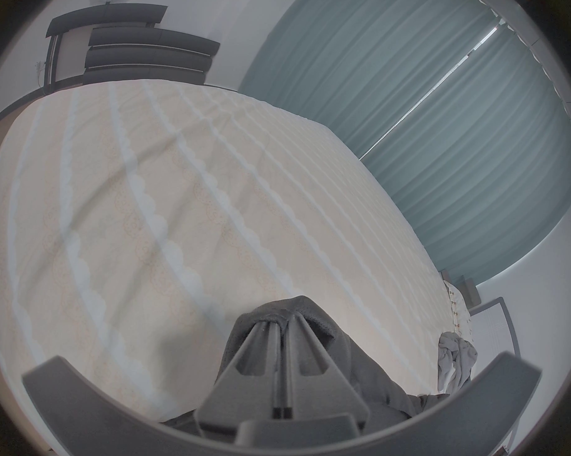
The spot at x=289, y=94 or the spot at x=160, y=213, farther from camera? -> The spot at x=289, y=94
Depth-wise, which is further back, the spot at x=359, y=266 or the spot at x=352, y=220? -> The spot at x=352, y=220
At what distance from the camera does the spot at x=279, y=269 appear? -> 0.17 m
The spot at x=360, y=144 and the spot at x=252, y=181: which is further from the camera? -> The spot at x=360, y=144
